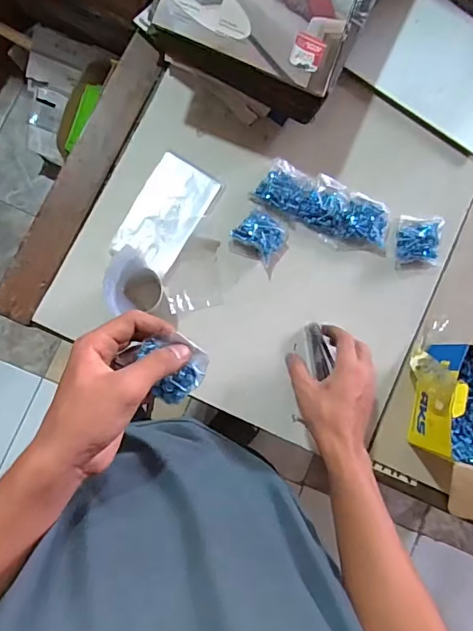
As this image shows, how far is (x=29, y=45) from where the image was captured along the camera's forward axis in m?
1.219

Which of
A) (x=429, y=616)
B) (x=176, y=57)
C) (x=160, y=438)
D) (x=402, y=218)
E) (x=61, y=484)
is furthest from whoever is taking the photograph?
(x=402, y=218)

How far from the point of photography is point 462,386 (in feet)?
1.853

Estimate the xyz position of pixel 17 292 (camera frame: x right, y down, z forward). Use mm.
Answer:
(-275, -29, 580)

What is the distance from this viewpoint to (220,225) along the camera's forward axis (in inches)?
24.62

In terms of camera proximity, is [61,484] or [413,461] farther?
[413,461]

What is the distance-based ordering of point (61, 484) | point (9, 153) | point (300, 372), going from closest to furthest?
point (61, 484) → point (300, 372) → point (9, 153)

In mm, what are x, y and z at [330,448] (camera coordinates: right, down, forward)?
(98, 139, 482)

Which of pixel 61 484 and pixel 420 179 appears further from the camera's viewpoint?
pixel 420 179

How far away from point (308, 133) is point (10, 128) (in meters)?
1.041

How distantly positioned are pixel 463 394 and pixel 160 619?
0.452 meters

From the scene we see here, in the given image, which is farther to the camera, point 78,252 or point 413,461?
point 413,461

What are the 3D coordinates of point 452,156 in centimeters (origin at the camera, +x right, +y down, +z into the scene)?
(32.2, -23.7, 68.8)

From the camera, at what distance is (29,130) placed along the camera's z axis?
1.218 meters

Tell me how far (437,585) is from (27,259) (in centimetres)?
151.4

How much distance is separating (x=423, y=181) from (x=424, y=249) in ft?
0.371

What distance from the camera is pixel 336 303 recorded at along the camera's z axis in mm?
660

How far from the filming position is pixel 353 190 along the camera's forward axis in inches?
25.62

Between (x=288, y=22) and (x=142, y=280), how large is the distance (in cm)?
35.0

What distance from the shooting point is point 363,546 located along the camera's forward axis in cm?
42.9

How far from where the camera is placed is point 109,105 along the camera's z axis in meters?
0.619

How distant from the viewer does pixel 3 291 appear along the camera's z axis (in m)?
0.578

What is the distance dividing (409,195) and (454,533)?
48.89 inches
